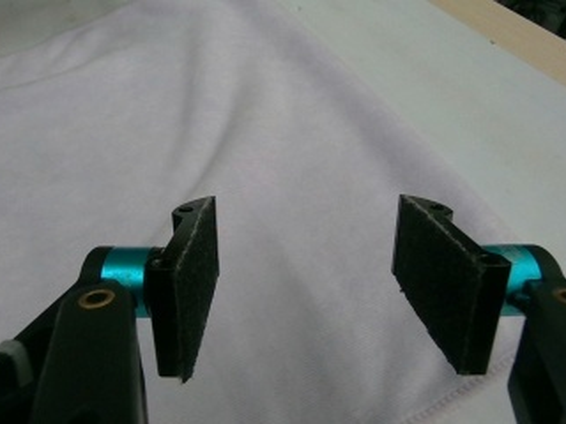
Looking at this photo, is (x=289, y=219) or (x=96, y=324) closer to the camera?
(x=96, y=324)

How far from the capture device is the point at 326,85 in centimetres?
25.8

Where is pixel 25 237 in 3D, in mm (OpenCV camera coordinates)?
(-138, 14, 199)

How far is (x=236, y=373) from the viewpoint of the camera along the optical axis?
0.157 m

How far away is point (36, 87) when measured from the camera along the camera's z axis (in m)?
0.269

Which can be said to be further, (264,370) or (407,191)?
(407,191)

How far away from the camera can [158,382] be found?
0.512ft

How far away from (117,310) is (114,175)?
0.580 ft

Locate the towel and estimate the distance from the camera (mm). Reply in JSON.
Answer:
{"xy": [112, 151], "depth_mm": 232}

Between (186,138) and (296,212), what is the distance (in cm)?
8.8

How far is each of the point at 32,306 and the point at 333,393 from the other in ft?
0.471

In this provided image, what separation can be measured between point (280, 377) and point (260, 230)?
0.070m

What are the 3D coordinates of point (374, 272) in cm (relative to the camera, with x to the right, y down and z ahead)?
(4.2, 2.8, 17.9)

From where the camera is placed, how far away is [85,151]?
0.764ft

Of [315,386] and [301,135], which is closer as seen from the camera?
[315,386]

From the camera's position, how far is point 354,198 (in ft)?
0.667

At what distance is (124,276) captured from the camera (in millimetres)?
75

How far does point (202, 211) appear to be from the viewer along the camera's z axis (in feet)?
0.311
